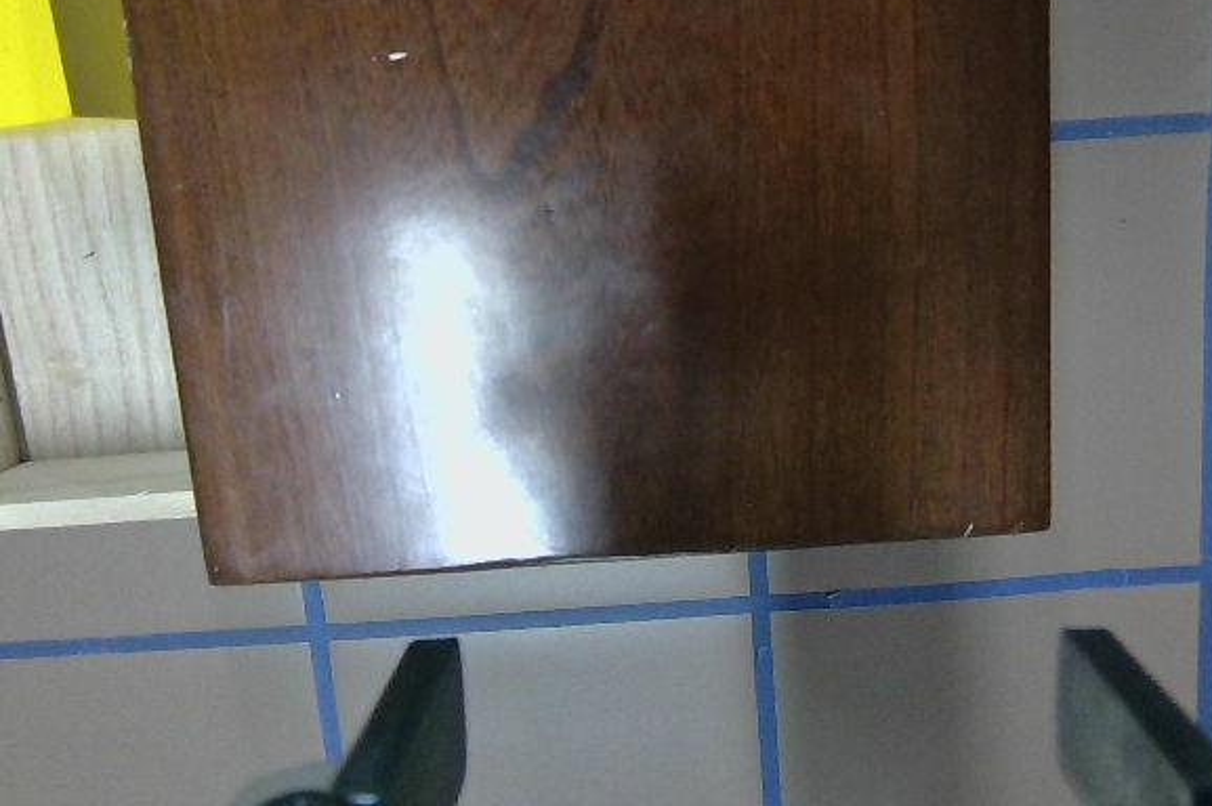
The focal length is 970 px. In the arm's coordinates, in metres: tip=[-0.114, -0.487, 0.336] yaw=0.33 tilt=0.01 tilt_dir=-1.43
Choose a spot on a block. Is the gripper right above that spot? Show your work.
Block: at (64, 34)
Where the gripper would land: (724, 444)
Error right in the image ≈ -0.211 m
Error up in the image ≈ 0.130 m
Image right, in the arm's axes = (cos(yaw), sin(yaw)) = (cos(0.33), sin(0.33)) = (0.946, 0.324)
Image up, in the arm's axes = (-sin(yaw), cos(yaw)) = (-0.324, 0.946)
Move = error right × image right + error up × image up = -0.211 × (0.946, 0.324) + 0.130 × (-0.324, 0.946) = (-0.242, 0.055) m
Goal = tip + move = (-0.114, -0.487) + (-0.242, 0.055) = (-0.356, -0.432) m
Length of the move = √((-0.242)² + 0.055²) = 0.248 m
Lined up (within 0.02 m)? 0.248 ≥ 0.02, so no
